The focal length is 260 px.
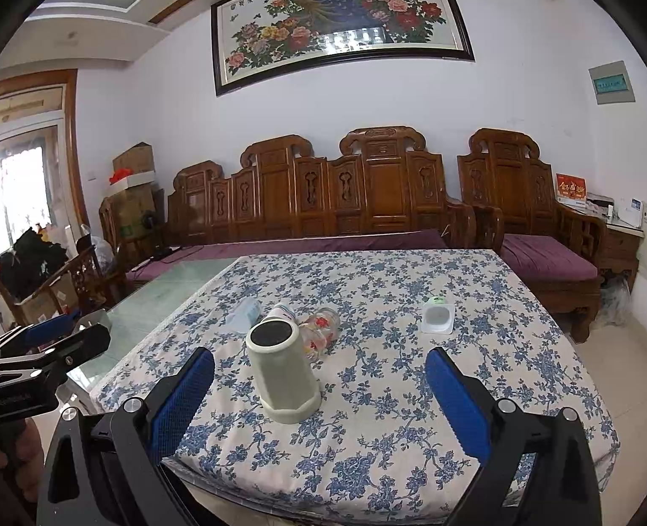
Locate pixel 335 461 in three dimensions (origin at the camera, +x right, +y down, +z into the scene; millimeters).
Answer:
(16, 241, 251)

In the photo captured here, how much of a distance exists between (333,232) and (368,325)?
111.0 centimetres

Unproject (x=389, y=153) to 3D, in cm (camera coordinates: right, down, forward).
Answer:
(39.4, -65.4, 142.4)

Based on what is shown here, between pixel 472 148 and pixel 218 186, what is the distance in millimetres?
1752

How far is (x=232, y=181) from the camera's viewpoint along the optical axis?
172.9cm

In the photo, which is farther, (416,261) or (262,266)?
(262,266)

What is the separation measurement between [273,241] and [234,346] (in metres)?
1.169

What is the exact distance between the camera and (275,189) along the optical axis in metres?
1.653

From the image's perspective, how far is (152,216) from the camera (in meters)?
1.692

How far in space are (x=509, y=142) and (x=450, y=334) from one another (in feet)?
4.770

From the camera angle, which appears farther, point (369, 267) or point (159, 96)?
point (159, 96)

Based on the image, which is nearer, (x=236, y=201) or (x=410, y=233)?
(x=410, y=233)

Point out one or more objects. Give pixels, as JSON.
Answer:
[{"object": "blown-out window", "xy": [20, 191]}]

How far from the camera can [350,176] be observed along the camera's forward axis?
1.516 meters

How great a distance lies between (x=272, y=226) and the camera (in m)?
1.680

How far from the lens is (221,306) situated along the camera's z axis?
659 millimetres

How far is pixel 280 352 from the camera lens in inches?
11.05

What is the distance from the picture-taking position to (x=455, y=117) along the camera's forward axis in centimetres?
126.7
